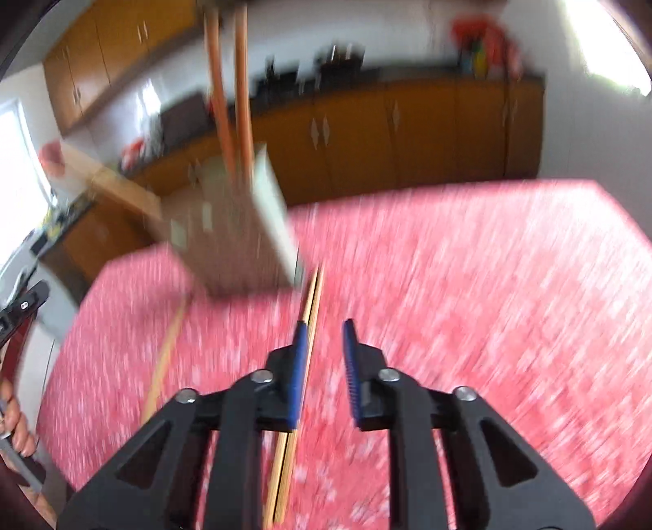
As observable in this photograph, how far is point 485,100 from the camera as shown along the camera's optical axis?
97.7cm

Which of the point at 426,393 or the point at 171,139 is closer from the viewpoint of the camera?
the point at 426,393

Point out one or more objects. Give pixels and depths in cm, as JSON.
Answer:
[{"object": "single chopstick", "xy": [165, 359], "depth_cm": 24.0}, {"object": "utensil holder", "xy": [241, 241], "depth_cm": 22.7}]

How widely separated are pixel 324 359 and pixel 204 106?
1911 mm

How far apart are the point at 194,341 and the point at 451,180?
1.571 metres

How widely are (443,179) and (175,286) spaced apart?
1504 millimetres

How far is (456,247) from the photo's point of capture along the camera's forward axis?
268mm

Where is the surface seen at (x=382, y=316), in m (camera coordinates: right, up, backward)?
(0.052, -0.048, -0.228)

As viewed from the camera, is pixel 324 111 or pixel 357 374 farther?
pixel 324 111

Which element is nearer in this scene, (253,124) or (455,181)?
(253,124)

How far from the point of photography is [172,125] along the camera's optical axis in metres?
1.437

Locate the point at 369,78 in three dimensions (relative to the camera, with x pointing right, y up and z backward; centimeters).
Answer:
(22.8, 97.5, -103.5)

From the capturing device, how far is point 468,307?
20.8 cm

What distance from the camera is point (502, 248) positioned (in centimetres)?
24.8

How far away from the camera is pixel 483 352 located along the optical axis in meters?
0.173

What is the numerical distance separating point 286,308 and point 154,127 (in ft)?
6.686

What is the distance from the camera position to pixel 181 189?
132.5cm

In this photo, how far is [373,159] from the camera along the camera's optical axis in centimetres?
128.1
